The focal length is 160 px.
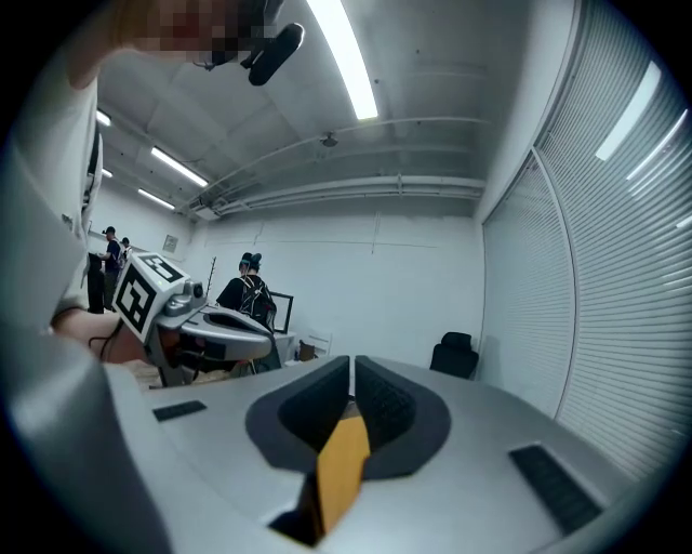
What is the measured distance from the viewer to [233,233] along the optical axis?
3.681m

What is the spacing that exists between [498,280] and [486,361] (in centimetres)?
79.4

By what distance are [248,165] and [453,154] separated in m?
3.389

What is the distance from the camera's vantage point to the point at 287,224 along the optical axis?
3078 millimetres

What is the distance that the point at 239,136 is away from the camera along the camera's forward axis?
88.95 inches

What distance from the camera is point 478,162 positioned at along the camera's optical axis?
5.211 feet

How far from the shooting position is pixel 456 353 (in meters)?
1.486

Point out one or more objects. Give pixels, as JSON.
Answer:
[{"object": "person", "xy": [251, 292]}]

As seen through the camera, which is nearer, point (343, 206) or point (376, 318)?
point (376, 318)

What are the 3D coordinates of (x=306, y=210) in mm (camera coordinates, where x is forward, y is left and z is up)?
(3010, 813, 1234)

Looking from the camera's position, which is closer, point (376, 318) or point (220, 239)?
point (376, 318)

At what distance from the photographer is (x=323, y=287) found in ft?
8.122

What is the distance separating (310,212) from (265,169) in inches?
59.44

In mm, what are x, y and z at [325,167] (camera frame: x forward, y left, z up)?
(2823, 432, 2067)

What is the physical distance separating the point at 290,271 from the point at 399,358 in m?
2.190

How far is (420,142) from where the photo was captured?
1833mm

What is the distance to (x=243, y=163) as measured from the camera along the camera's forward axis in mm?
2834

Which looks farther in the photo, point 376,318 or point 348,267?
point 348,267
